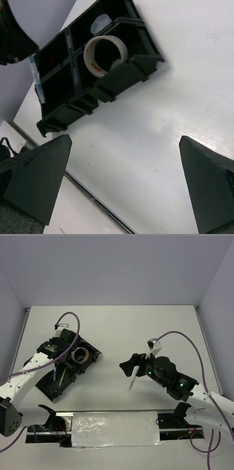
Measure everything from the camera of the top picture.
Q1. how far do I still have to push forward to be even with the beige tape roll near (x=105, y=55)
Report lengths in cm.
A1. About 32.6 cm.

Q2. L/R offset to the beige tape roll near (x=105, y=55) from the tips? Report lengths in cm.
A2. Left 5.9 cm.

